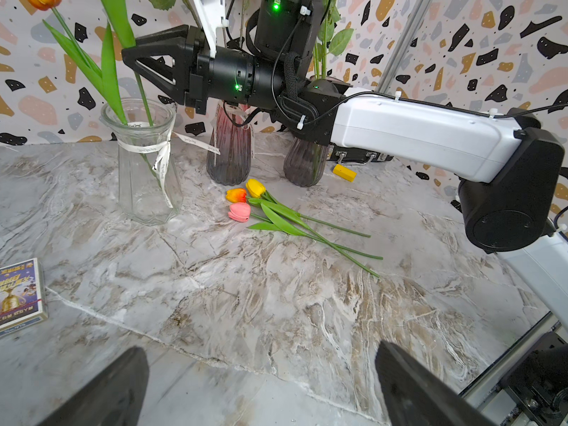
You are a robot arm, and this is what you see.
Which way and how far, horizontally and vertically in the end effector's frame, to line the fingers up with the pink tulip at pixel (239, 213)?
left: 44 mm, down: 107 mm
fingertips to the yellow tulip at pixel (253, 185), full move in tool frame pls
left: 18 mm, down: 73 mm, forward: 410 mm
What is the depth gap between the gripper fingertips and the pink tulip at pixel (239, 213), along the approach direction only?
354 mm
